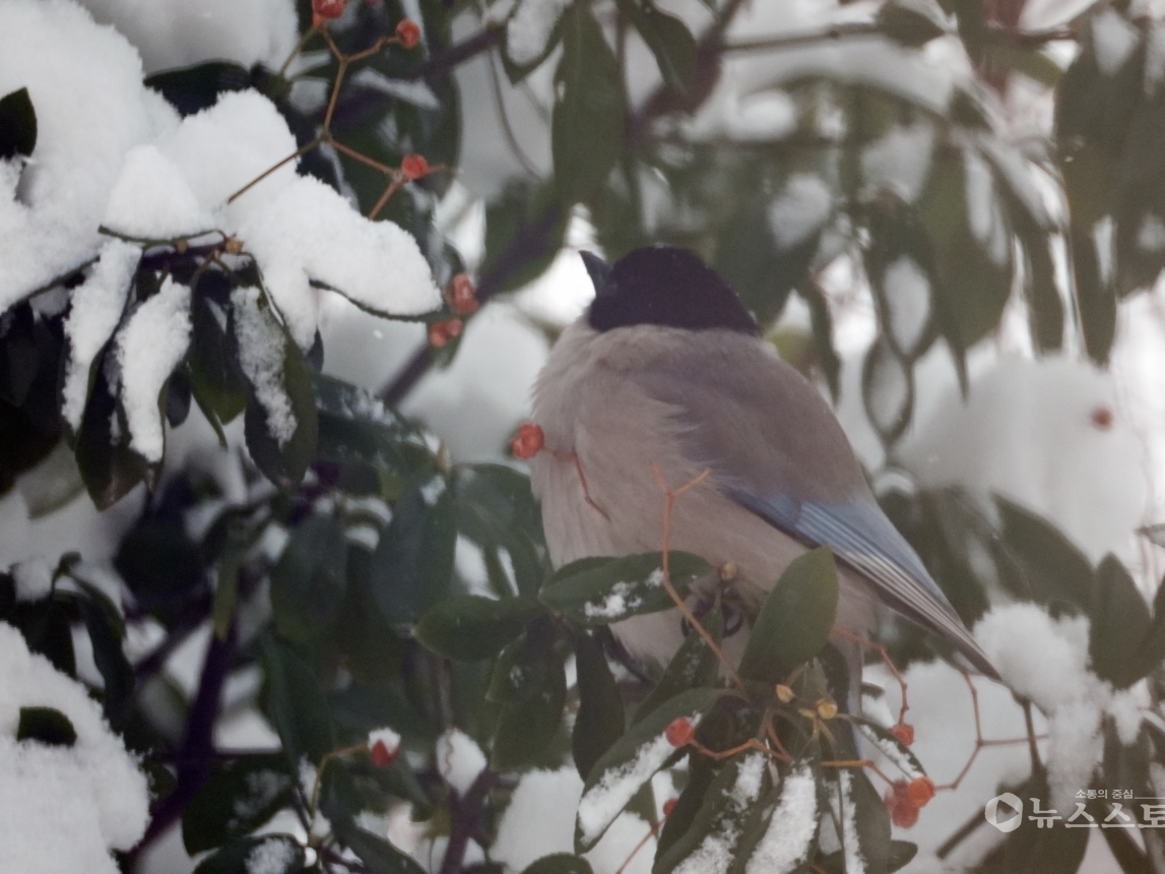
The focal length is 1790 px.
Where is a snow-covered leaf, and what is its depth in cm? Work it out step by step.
Pixel: (620, 586)
Edges: (541, 601), (713, 568)
Span in pixels = √((713 − 541)² + (601 − 568)²) = 175 px
Actual span ≈ 3.6 cm
Distance = focal length × actual span ÷ span in pixels = 1790 × 3.6 ÷ 175 = 36.8 cm
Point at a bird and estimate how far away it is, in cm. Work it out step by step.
Pixel: (718, 441)
Edges: (566, 327), (991, 675)
Span in pixels = √((991 − 566)² + (675 − 327)²) = 549 px
Actual span ≈ 13.5 cm
Distance = focal length × actual span ÷ span in pixels = 1790 × 13.5 ÷ 549 = 44.0 cm
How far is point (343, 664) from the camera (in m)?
0.436
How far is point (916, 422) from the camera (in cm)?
48.0
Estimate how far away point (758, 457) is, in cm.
44.1
